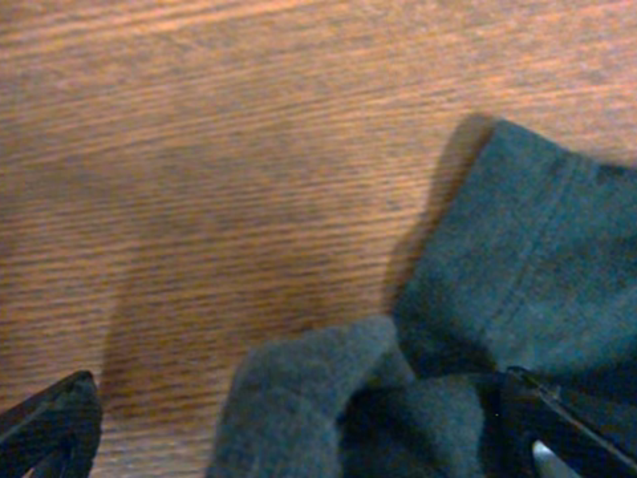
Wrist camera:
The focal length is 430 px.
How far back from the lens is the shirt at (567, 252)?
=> 0.103 m from the camera.
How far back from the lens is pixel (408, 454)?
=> 0.095 m from the camera.
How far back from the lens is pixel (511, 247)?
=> 0.103 m from the camera.
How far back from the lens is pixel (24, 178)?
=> 0.102 m from the camera.
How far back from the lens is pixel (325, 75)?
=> 0.107 m from the camera.
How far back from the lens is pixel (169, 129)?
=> 0.105 m from the camera.
